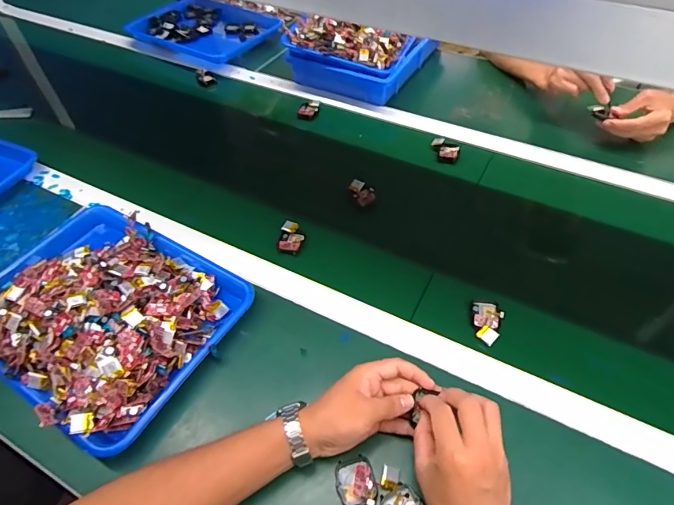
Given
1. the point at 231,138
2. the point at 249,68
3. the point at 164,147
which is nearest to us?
the point at 249,68

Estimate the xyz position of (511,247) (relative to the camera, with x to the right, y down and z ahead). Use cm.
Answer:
(44.2, -1.3, 106.5)

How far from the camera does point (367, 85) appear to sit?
82.5 cm

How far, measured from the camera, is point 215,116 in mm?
2099

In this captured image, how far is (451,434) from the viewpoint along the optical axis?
36.8 cm

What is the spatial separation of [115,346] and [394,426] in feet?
1.085

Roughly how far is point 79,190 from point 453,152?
640 millimetres

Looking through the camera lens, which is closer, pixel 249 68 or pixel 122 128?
pixel 249 68

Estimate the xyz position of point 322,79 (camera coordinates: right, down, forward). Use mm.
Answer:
(-29, -356, 880)

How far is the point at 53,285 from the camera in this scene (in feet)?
1.817

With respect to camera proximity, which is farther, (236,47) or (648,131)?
(236,47)

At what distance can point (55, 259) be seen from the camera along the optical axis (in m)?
0.619

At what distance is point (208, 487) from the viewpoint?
398 millimetres

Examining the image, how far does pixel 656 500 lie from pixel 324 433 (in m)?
0.335

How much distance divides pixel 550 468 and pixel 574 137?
627 mm

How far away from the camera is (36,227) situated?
683 mm

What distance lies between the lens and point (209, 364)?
0.527 meters

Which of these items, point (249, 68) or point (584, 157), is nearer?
point (584, 157)

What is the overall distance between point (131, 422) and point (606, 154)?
86.1 centimetres

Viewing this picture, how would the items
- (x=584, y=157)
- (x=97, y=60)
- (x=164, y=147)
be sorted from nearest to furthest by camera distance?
(x=584, y=157), (x=97, y=60), (x=164, y=147)

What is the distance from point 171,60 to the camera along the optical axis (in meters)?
1.057

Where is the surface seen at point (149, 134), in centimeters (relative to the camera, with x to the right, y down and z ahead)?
(-80.9, -51.0, 188.2)

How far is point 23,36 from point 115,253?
1.079 m
